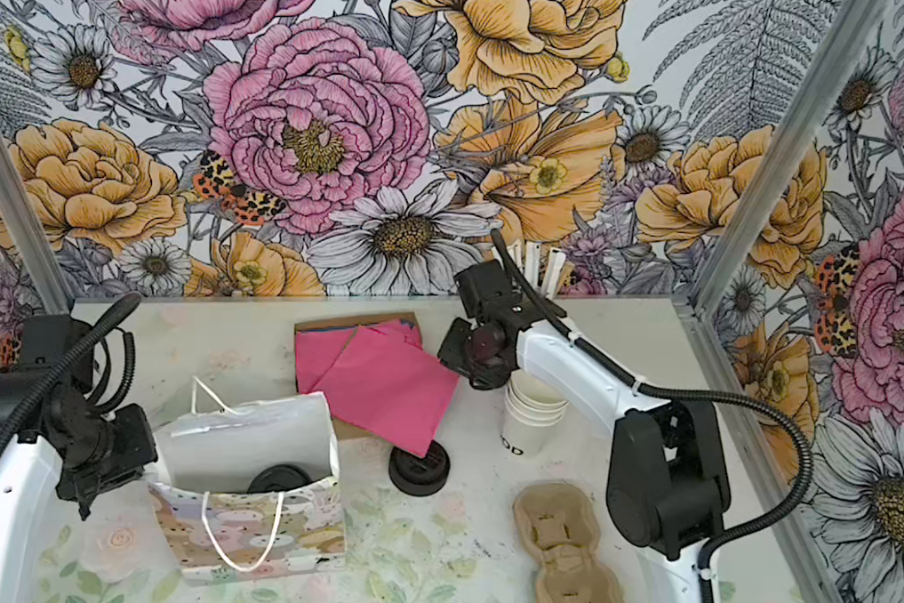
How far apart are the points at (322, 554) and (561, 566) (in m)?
0.306
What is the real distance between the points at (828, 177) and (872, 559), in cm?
52.9
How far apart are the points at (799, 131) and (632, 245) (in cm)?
29.1
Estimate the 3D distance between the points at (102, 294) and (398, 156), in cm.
61.7
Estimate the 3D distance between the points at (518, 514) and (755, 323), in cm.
57.2
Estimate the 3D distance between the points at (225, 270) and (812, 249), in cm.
93.8
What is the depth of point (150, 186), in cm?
109.3
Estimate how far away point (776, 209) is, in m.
1.078
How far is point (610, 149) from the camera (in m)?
1.047
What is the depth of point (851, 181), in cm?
91.4
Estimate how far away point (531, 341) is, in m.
0.732
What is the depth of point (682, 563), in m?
0.613
